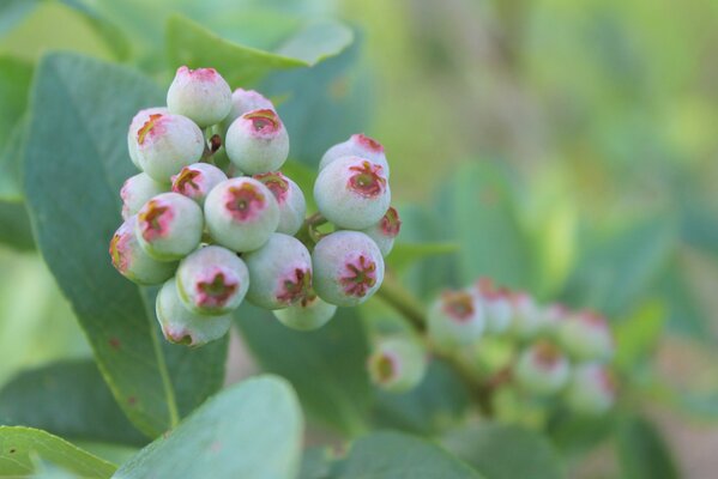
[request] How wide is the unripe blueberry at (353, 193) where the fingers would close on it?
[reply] Approx. 0.010 m.
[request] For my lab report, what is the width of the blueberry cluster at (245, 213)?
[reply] Approx. 0.037 m.
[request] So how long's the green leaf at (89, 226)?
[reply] Approx. 0.063 m.
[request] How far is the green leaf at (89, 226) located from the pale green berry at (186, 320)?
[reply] Approx. 0.046 m.
